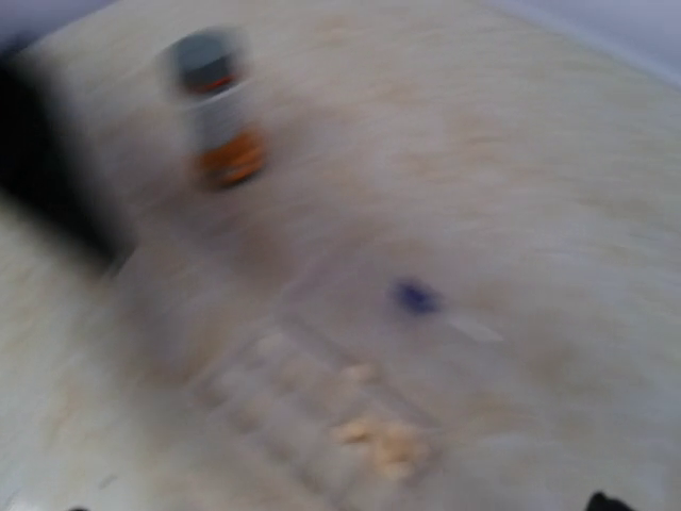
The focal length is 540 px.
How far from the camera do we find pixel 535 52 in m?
0.524

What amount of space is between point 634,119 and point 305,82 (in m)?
0.310

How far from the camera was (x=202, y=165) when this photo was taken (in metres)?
0.404

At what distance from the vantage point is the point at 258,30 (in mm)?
586

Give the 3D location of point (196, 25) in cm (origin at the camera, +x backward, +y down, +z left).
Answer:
(-61.0, -27.6, 16.6)

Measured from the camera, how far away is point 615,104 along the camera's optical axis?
0.463 metres

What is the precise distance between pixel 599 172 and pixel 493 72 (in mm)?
158

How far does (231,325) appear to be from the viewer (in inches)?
13.53

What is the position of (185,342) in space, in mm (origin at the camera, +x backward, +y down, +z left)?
(-338, 55, 96)

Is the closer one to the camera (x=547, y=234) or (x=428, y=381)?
(x=428, y=381)

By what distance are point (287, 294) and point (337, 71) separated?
26.4 cm

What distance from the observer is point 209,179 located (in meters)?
0.414

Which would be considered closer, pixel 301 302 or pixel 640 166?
pixel 301 302

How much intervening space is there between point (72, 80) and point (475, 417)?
1.765 ft

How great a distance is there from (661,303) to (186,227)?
1.119ft

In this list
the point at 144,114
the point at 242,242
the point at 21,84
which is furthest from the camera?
the point at 144,114

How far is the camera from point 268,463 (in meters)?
0.286

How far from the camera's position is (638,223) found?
37.3 centimetres

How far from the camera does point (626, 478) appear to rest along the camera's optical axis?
262 millimetres

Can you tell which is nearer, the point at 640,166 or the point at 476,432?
the point at 476,432

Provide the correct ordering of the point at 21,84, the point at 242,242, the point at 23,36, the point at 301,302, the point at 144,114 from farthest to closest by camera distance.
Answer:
the point at 23,36 → the point at 144,114 → the point at 242,242 → the point at 301,302 → the point at 21,84

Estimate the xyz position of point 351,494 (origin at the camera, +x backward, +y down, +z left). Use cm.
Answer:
(-27.2, 12.6, -0.9)

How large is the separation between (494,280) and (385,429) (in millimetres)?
125
